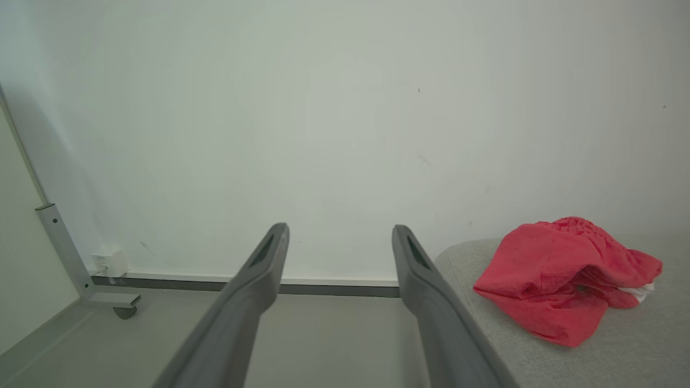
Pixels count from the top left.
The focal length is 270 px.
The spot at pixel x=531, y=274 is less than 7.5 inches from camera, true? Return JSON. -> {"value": false}
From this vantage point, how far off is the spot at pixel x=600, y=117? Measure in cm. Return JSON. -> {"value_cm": 57.2}
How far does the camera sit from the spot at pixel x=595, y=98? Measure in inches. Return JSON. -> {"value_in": 22.0}
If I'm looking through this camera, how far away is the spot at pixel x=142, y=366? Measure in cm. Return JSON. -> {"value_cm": 65.7}
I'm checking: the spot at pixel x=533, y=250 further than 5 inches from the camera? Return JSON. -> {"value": true}
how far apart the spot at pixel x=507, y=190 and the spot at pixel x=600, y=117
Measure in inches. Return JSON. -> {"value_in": 9.7}
